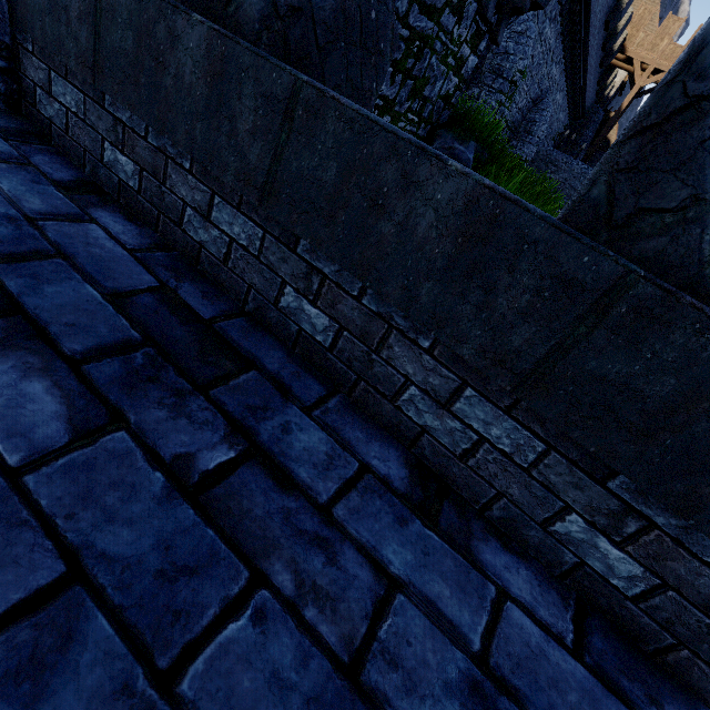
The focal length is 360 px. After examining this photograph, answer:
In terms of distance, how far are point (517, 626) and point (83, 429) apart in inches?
60.1

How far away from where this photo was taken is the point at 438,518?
1408 millimetres

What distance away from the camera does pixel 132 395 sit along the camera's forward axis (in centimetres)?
121

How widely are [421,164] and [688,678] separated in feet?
6.75

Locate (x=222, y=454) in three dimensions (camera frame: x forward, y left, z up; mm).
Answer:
(1202, 449, -336)

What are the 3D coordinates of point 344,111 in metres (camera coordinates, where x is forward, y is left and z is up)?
(1.30, 0.04, 0.89)

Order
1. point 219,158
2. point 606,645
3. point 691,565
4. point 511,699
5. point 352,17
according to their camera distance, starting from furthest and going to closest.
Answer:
point 352,17, point 219,158, point 606,645, point 691,565, point 511,699

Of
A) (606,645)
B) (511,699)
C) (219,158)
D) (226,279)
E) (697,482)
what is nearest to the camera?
(511,699)

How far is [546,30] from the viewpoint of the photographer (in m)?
15.9

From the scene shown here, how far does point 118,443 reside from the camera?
1.06m

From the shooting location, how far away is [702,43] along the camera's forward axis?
101 cm

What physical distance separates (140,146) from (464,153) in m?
7.03

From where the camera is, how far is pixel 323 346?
1.69 m

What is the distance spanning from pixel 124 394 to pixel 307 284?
2.76 feet

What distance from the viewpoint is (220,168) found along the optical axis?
5.52 feet

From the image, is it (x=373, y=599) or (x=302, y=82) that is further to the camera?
(x=302, y=82)

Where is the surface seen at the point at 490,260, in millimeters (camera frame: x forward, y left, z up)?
(1196, -458, 320)

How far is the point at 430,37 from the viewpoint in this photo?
5707 mm

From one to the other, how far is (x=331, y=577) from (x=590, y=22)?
27241mm

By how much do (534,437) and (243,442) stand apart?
3.48ft

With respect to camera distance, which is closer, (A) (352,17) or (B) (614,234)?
(B) (614,234)

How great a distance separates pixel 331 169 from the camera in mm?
1396

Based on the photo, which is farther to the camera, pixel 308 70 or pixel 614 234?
pixel 308 70
